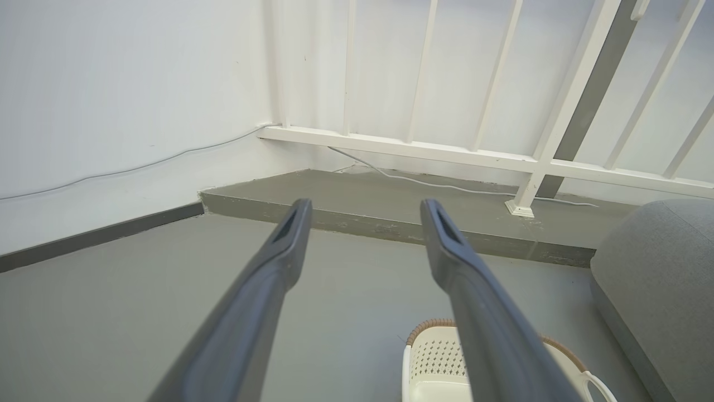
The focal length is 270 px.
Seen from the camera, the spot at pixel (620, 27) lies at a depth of 28.9 in.
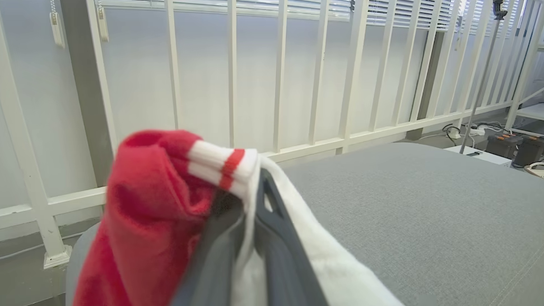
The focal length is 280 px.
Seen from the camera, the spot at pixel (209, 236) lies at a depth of 2.9 in.
